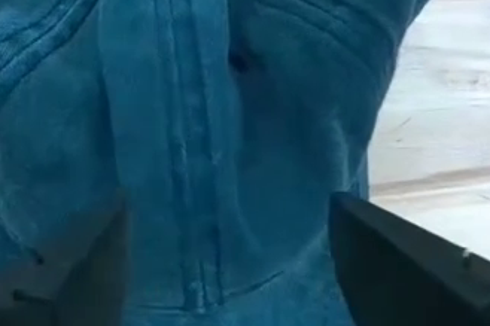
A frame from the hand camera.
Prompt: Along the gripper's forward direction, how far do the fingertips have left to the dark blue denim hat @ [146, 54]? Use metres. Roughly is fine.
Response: 0.06 metres

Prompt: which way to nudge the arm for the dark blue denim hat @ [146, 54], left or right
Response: left

